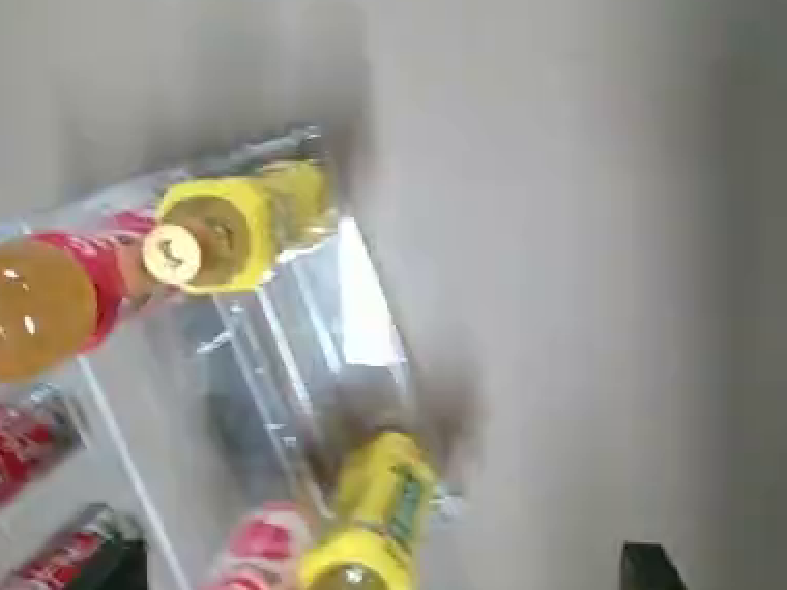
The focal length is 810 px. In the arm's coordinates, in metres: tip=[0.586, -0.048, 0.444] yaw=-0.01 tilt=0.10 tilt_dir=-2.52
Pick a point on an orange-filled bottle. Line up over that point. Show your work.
Orange-filled bottle: pixel (21, 305)
Where the gripper would land: (479, 253)
Gap right in the picture ≈ -0.194 m
Gap up in the picture ≈ 0.011 m, ignoring height (the point only appears below the landing spot because of the viewpoint)
Picture right, in the arm's axes = (cos(yaw), sin(yaw)) = (cos(-0.01), sin(-0.01)) = (1.000, -0.010)
Picture up, in the arm's axes = (-sin(yaw), cos(yaw)) = (0.010, 1.000)
Move = gap right × picture right + gap up × picture up = -0.194 × (1.000, -0.010) + 0.011 × (0.010, 1.000) = (-0.194, 0.013) m
Target = tip + move = (0.586, -0.048) + (-0.194, 0.013) = (0.392, -0.035) m
Length of the move = √((-0.194)² + 0.013²) = 0.194 m
Lined up already (within 0.02 m)? 0.194 ≥ 0.02, so no
